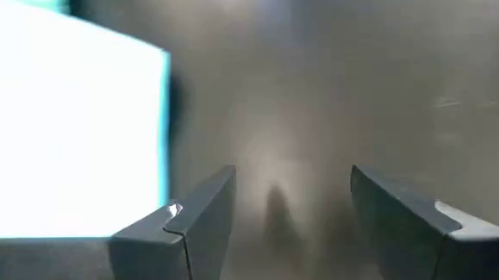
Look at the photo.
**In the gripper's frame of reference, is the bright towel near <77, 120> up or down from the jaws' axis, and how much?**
up by 1.0 centimetres

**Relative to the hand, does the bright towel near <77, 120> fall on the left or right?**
left

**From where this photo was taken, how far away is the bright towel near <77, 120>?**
approx. 15.0 centimetres

